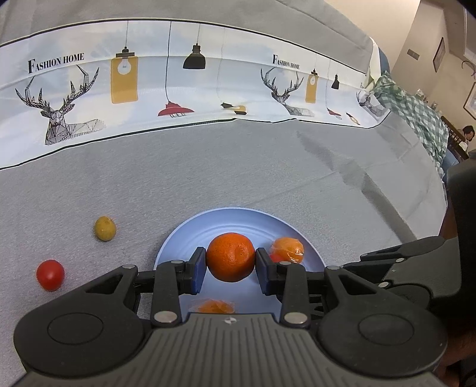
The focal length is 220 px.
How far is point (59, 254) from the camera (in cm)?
19.2
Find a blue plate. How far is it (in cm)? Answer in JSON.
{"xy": [261, 227], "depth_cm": 28.8}
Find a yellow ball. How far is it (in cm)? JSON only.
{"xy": [104, 227], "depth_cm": 22.0}
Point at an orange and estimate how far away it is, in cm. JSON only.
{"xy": [230, 253], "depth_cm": 14.1}
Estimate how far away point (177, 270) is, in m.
0.101
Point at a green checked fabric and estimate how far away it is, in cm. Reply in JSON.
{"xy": [407, 109], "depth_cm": 81.1}
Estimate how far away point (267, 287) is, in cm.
10.2
